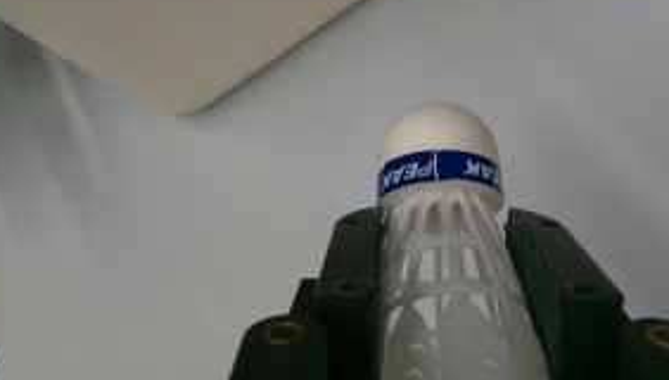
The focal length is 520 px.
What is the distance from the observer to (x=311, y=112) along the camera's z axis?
0.917 ft

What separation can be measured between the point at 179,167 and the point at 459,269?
0.796 ft

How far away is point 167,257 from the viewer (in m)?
0.283

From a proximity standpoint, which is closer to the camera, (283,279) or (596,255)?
(596,255)

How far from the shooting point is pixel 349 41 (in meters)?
0.286

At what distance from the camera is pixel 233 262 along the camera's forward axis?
268 mm

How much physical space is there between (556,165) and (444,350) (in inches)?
7.12

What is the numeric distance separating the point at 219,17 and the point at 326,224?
10.8 centimetres

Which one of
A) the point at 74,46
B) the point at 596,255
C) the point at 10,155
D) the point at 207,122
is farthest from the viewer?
the point at 10,155

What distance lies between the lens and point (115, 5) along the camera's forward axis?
219mm

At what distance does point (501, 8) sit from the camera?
0.262m

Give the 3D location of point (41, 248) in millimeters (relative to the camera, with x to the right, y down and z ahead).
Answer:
(-168, 34, 316)

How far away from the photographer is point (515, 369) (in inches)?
2.64

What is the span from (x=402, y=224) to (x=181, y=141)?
0.233 m

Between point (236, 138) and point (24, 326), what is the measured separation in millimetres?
157

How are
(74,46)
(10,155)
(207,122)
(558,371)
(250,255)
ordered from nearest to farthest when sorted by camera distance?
(558,371)
(74,46)
(250,255)
(207,122)
(10,155)

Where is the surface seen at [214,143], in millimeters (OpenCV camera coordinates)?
(-65, -25, 295)

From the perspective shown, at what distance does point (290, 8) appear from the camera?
0.263 m

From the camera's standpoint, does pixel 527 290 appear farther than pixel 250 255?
No

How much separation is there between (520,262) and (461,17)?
0.693ft

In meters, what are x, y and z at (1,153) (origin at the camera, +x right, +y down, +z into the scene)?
(-0.208, -0.023, 0.350)

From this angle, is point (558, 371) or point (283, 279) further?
point (283, 279)

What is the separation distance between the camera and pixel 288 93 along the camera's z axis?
289mm
